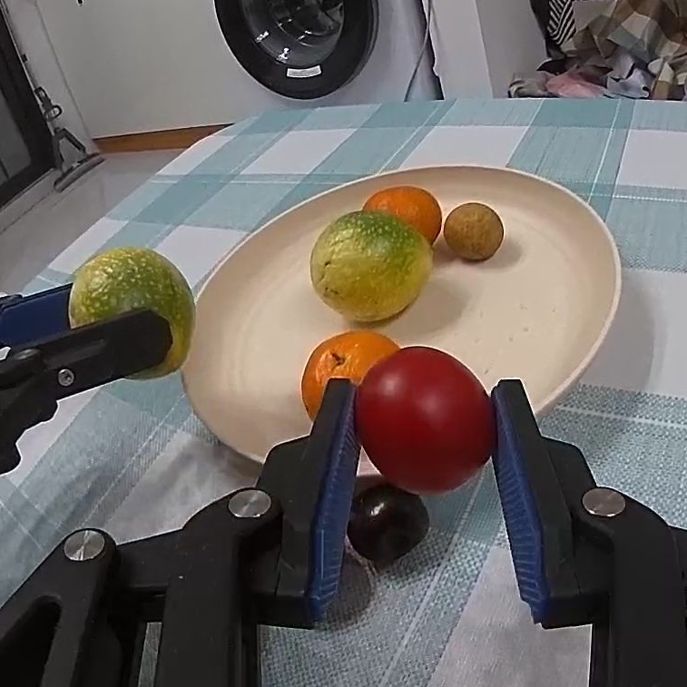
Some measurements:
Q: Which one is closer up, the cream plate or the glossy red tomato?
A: The glossy red tomato
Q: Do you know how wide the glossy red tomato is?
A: ~2.7cm
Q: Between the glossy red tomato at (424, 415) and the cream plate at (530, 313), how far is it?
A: ~13.8cm
